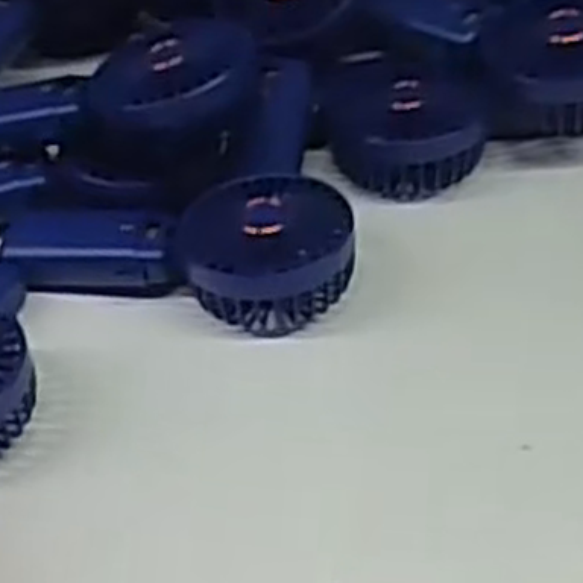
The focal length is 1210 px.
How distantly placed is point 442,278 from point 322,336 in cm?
7.8

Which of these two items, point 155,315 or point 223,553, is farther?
point 155,315

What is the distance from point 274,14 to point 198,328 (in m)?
0.224

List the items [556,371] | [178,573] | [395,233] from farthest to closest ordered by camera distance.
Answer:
[395,233], [556,371], [178,573]

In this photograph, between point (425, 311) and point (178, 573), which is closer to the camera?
point (178, 573)

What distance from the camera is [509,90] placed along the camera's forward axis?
69.3cm

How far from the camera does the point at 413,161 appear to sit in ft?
2.201

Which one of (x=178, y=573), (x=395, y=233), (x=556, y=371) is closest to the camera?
(x=178, y=573)

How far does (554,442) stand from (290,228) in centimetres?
16.5

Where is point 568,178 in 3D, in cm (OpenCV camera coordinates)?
(16.0, -6.5, 72.0)

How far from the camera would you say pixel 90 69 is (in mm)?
660

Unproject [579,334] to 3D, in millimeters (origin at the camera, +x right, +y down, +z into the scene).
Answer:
(142, 22, 611)

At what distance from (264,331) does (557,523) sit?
177 millimetres

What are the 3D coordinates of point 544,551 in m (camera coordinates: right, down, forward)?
(0.104, 0.107, 0.502)

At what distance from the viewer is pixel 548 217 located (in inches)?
27.21

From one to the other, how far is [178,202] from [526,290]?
7.34 inches

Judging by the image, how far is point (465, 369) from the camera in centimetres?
59.1

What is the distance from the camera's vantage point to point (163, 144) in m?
0.635

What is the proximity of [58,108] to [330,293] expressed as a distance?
0.605ft

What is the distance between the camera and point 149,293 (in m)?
0.628

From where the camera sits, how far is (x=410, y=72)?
2.304ft

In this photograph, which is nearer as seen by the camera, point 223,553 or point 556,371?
point 223,553

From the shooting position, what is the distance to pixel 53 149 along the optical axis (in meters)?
0.685
